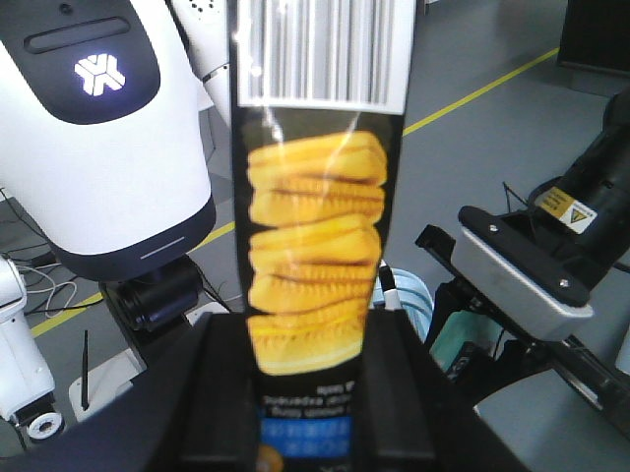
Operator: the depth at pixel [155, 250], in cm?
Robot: 74.7 cm
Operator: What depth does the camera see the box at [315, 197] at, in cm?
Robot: 7.6 cm
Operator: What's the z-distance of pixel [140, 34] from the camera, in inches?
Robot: 26.0 in
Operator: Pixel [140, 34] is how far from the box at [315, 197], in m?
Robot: 0.670 m
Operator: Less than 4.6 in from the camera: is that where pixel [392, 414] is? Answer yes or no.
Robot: yes
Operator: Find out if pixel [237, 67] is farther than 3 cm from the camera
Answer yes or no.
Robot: yes
